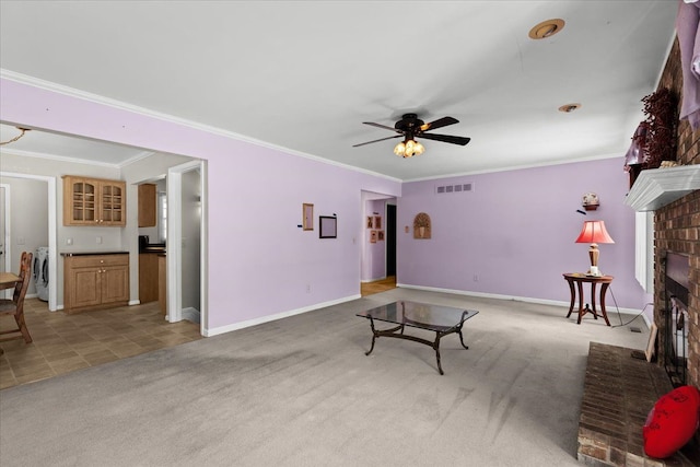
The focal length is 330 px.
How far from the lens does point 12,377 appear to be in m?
2.78

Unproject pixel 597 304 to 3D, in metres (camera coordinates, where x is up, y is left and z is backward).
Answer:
(-1.12, -3.92, -5.21)

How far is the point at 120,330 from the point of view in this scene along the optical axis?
13.5 ft

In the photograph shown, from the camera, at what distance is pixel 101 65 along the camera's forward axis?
2.43 m

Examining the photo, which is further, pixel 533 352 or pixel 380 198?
pixel 380 198

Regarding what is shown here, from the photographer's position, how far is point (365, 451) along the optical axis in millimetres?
1854

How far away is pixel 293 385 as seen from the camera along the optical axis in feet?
8.68

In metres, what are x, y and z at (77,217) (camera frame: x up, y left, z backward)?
(0.26, 4.38, -5.29)

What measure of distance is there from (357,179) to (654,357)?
15.4ft

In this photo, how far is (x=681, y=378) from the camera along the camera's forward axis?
2.12 meters

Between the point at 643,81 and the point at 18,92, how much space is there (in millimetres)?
5029

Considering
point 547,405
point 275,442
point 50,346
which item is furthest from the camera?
point 50,346

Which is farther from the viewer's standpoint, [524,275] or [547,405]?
[524,275]

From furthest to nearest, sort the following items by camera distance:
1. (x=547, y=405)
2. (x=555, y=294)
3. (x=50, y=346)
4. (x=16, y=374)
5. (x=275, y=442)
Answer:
(x=555, y=294) > (x=50, y=346) > (x=16, y=374) > (x=547, y=405) > (x=275, y=442)

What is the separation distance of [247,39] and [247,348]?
285 centimetres

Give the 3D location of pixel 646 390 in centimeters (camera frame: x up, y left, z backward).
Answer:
(-105, -198, -219)

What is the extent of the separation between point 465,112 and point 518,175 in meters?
3.19

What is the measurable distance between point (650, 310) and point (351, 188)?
476cm

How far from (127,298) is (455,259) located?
601 cm

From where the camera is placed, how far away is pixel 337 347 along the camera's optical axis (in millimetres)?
3520

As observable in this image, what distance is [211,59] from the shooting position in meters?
2.36

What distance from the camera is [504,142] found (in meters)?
4.44

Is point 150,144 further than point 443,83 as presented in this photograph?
Yes
